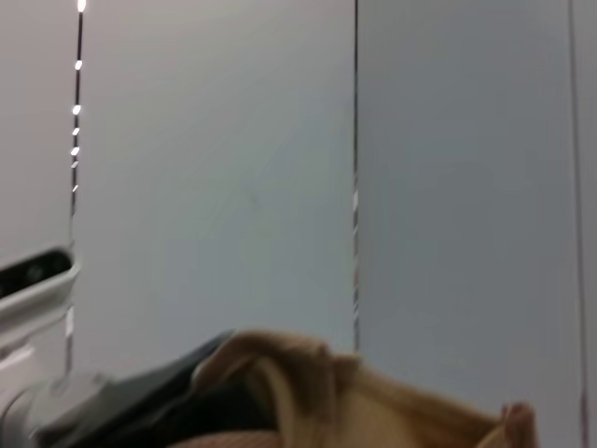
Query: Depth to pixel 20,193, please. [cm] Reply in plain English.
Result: That's 68.2 centimeters.
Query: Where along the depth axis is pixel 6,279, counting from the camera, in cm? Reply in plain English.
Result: 26.8 centimeters.
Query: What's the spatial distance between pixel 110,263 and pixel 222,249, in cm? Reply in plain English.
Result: Roughly 14.5 centimeters in a straight line.
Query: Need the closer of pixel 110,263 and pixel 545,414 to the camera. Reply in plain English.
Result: The closer one is pixel 545,414.
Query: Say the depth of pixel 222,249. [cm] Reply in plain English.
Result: About 77.4 centimeters.
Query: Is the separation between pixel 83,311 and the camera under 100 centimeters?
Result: Yes
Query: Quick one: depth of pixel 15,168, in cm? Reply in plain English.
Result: 68.1 centimeters from the camera.
